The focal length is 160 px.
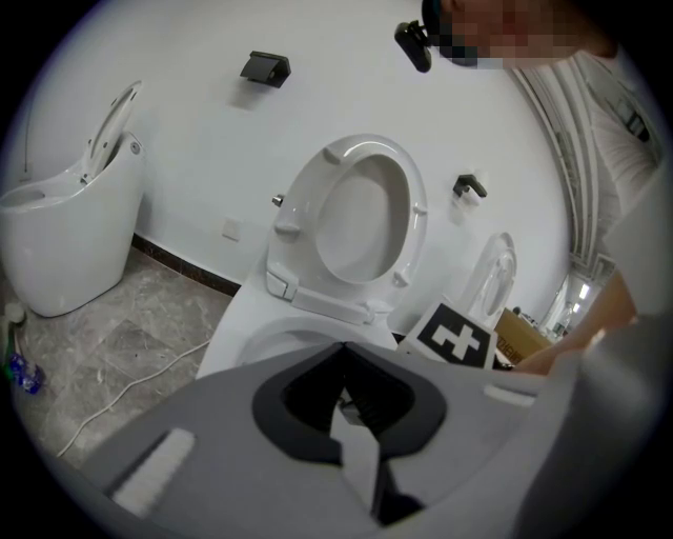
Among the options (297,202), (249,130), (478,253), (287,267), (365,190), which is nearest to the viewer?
(297,202)

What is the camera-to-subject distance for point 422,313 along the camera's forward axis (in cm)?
98.6

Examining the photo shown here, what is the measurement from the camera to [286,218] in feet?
0.974

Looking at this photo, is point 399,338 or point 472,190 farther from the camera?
point 399,338

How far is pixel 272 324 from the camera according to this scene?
0.263 meters

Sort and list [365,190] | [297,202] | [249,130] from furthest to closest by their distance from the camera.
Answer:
1. [249,130]
2. [365,190]
3. [297,202]

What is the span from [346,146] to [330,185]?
0.355 ft

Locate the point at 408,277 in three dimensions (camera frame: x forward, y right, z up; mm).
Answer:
(391, 180, -26)

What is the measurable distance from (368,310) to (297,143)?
685 millimetres

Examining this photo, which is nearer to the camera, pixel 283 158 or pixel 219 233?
pixel 283 158

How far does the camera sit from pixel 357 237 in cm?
40.3

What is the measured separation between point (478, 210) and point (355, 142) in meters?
0.951

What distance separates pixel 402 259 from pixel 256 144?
2.367 ft

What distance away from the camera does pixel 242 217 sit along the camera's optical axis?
0.623 m

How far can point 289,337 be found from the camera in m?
0.350

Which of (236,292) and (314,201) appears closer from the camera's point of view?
(314,201)

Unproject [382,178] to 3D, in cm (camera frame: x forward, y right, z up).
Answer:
(37.8, 11.4, 23.5)

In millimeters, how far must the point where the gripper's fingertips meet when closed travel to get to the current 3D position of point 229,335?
185

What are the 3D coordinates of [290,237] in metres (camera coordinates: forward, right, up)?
(0.311, -0.098, 0.062)

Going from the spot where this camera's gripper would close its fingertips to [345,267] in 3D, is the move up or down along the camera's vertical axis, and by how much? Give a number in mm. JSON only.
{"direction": "up", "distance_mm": 53}

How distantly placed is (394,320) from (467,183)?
0.904 m

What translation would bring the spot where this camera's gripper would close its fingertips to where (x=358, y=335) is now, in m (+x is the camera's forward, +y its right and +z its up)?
(0.232, 0.035, -0.101)

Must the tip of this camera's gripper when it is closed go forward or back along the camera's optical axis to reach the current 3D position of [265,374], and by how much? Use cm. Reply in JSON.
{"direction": "back", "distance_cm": 5.0}

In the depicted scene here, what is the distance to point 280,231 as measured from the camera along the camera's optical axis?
297 mm

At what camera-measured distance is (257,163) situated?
0.552m

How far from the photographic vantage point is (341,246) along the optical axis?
39.6 centimetres

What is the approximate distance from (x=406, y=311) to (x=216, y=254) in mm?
1129
